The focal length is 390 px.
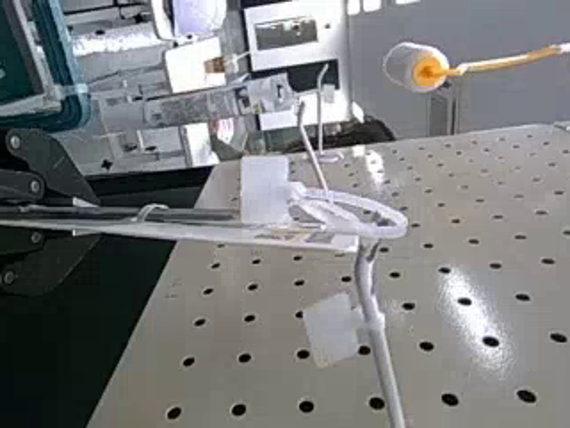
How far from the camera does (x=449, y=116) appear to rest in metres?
3.791

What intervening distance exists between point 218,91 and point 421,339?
12.31 inches

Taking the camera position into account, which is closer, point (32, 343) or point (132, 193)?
point (32, 343)

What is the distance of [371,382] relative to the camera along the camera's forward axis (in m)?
0.172

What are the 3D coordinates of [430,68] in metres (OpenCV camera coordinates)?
(0.135, -0.136, 0.372)

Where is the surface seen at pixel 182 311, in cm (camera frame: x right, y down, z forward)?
(-6.2, 5.8, 22.9)

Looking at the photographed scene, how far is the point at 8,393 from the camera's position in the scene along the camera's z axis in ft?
0.634

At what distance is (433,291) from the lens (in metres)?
0.221

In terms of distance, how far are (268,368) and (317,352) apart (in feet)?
0.299

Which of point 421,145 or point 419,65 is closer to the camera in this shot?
point 419,65

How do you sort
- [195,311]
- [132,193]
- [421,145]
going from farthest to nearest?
1. [132,193]
2. [421,145]
3. [195,311]

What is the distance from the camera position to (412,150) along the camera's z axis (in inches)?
17.24

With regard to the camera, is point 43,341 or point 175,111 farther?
point 175,111

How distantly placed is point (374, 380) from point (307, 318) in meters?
0.093

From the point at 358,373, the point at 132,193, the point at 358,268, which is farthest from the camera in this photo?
the point at 132,193

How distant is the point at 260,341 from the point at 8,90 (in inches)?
12.90

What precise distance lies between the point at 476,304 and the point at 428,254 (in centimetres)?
5.1

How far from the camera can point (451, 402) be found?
0.163m

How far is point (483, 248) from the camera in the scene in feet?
0.832

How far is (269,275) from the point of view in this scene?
25.3 centimetres

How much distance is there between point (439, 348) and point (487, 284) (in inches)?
2.35

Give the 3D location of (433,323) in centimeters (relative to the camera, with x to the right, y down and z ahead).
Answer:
(7.4, 5.5, 19.9)

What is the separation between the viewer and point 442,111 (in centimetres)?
391.6
